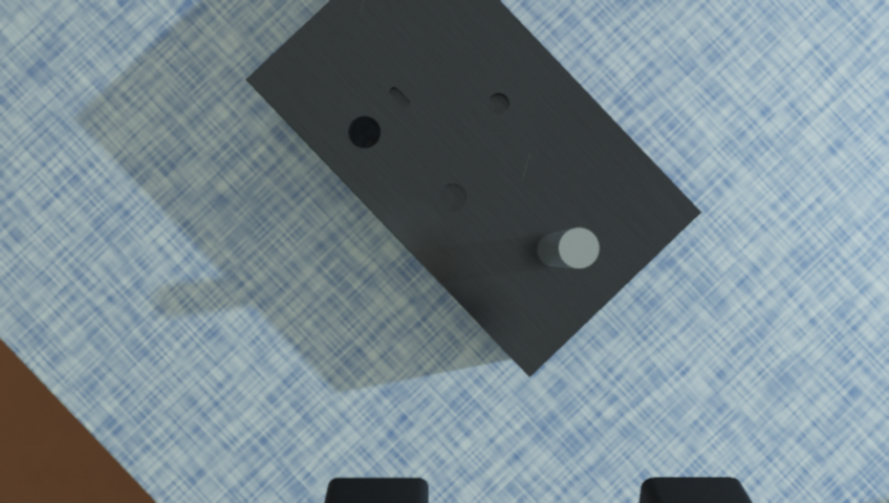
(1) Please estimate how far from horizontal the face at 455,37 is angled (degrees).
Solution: 0
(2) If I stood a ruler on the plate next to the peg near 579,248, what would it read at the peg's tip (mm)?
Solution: 58
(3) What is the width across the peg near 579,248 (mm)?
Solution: 16
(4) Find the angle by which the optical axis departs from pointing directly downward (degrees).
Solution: 1
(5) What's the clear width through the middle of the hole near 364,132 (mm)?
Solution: 16
